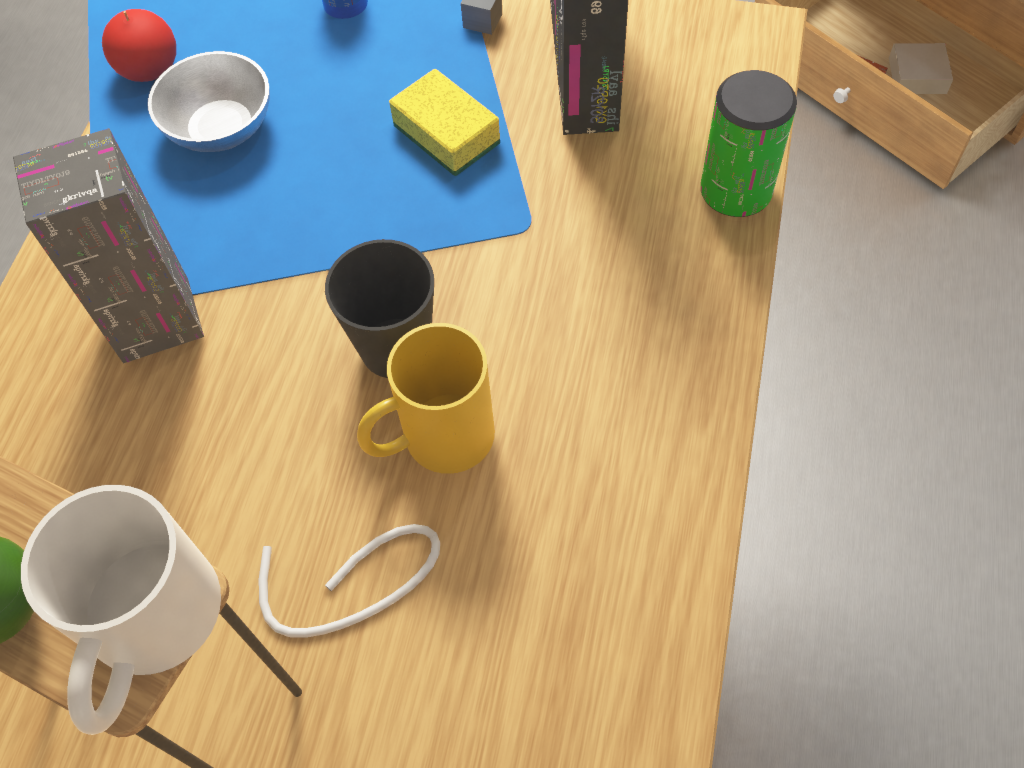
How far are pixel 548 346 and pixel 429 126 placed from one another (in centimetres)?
24.4

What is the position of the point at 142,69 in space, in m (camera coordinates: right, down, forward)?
(-0.359, -0.305, 1.049)

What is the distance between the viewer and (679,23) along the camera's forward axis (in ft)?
3.62

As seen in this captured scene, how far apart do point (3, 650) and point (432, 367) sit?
0.39 meters

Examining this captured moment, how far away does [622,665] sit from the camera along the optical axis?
0.79 metres

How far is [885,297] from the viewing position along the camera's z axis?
190.5 cm

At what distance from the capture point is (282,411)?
2.951 ft

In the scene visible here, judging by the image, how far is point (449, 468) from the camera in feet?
2.81

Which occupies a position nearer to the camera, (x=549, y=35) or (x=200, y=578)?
(x=200, y=578)

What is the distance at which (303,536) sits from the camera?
2.771 ft

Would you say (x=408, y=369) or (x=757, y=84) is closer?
(x=408, y=369)

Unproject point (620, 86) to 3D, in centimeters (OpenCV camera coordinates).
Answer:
(9.9, -27.0, 98.2)

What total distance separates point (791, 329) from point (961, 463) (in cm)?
35.4

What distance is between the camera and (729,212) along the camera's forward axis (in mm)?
971

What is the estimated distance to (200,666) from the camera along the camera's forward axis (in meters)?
0.80

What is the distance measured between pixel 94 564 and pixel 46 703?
30.4 centimetres
